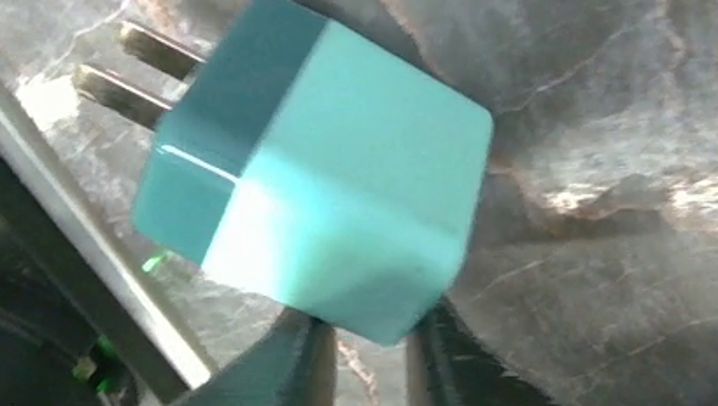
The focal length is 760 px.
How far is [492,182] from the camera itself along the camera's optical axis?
139 millimetres

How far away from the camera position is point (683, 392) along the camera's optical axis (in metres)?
0.162

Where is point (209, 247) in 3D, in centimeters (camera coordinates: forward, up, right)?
(11.2, -0.6, -2.2)

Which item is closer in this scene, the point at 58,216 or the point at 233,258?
the point at 233,258

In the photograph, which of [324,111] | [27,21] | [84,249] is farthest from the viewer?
[84,249]

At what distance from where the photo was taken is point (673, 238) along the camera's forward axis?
0.136m

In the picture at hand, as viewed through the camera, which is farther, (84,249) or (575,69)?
(84,249)

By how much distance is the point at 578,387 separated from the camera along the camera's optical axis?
0.171 metres

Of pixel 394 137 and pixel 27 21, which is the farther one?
pixel 27 21

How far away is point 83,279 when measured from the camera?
19.6cm

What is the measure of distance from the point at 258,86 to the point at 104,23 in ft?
0.158

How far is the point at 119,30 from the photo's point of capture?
5.53 inches

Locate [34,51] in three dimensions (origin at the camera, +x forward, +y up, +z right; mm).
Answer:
(150, 30, -64)

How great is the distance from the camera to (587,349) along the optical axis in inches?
6.37

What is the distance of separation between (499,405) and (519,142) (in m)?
0.059

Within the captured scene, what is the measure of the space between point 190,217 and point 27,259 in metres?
0.095

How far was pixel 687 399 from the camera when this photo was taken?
163mm

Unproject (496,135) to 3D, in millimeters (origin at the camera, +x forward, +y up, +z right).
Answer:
(132, 12, 24)

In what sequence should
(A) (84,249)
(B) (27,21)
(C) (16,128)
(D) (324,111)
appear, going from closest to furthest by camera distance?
1. (D) (324,111)
2. (B) (27,21)
3. (C) (16,128)
4. (A) (84,249)

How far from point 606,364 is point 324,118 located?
3.65 inches

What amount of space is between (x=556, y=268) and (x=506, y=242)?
1.1cm

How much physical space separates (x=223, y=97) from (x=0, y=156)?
9.6 cm

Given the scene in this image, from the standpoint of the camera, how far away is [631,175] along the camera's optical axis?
129mm
